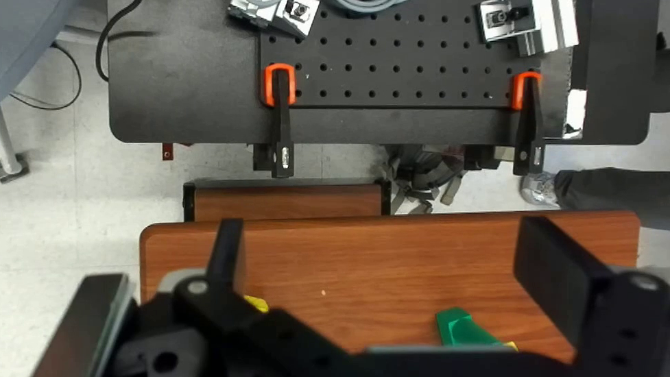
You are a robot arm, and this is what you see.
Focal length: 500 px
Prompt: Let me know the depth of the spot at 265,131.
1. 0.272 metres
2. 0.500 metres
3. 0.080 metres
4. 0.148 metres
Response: 2.

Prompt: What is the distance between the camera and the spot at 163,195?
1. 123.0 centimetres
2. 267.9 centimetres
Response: 1.

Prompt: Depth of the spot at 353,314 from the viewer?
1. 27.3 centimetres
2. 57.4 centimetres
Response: 2.

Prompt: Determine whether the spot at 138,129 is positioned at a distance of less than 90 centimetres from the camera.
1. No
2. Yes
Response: 2.

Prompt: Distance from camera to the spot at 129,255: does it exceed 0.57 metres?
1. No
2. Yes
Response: 2.

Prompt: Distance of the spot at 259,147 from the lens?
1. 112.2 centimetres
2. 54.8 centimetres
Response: 2.

